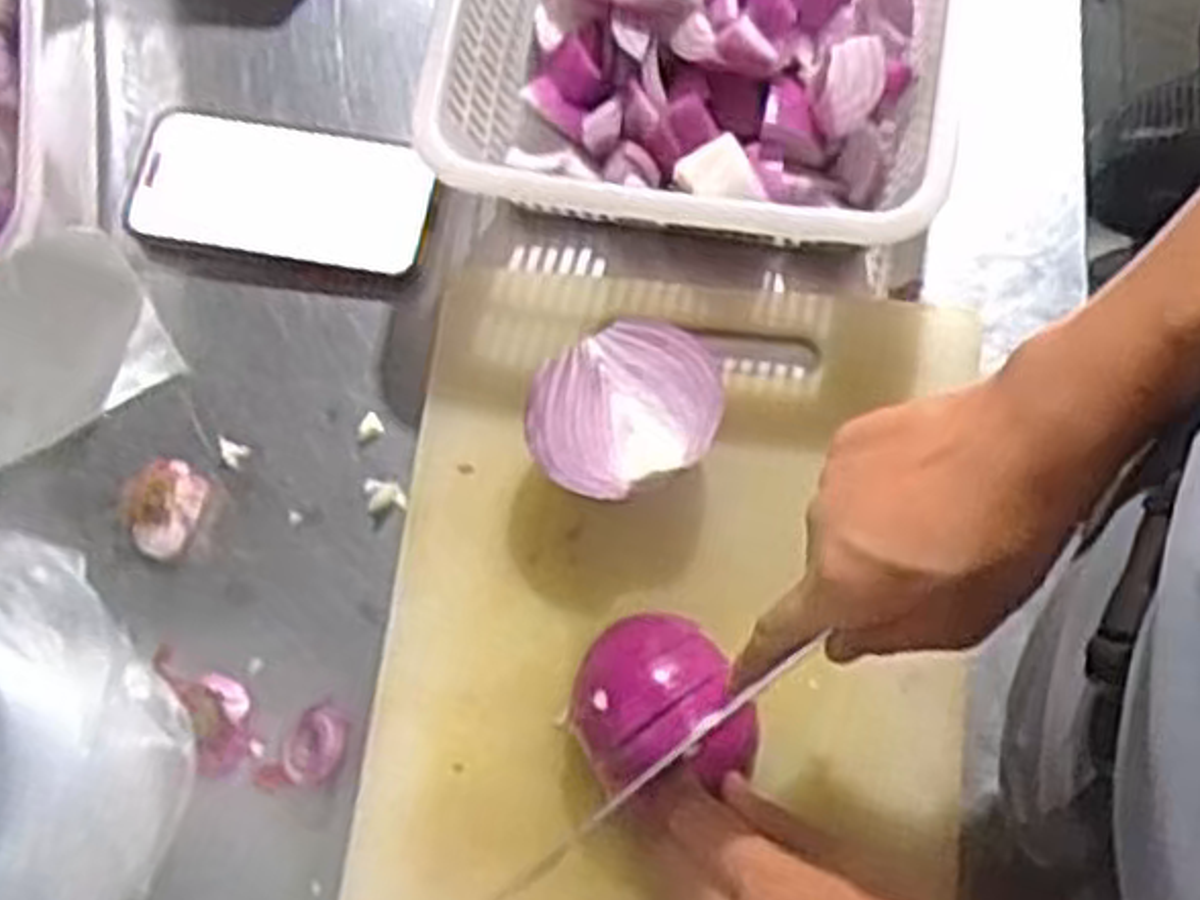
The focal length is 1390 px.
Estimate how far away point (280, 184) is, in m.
0.740
